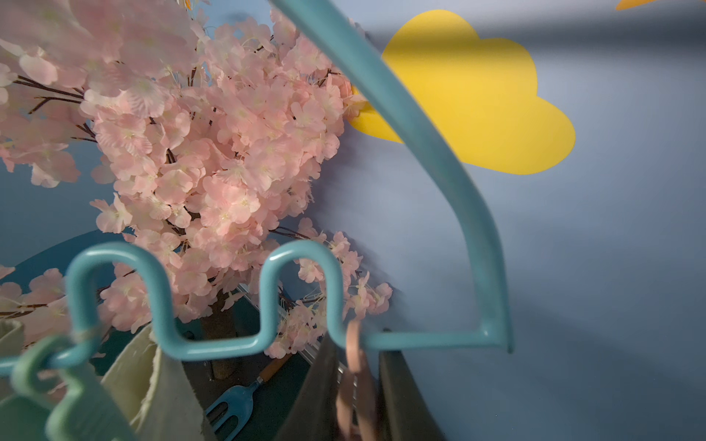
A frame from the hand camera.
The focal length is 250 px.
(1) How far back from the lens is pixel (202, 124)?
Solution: 27.7 cm
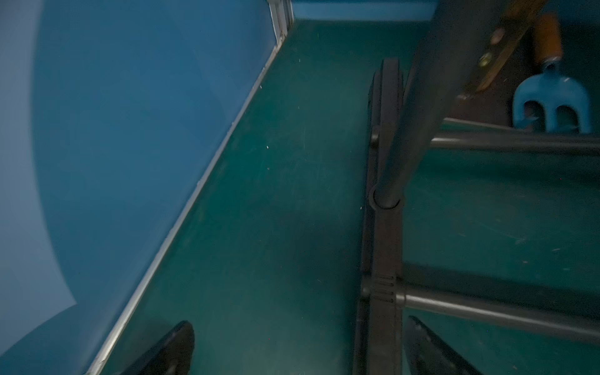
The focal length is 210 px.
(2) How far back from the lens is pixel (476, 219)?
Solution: 21.5 cm
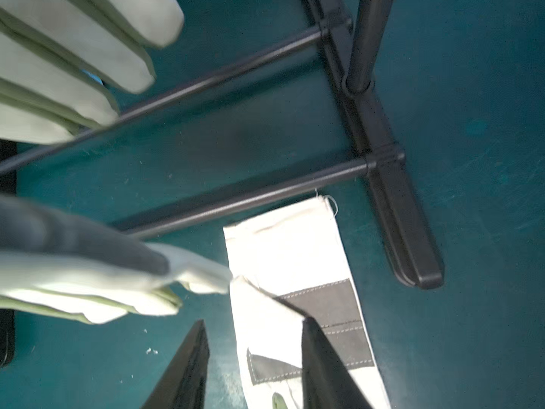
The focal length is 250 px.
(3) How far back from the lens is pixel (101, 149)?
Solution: 36.8 cm
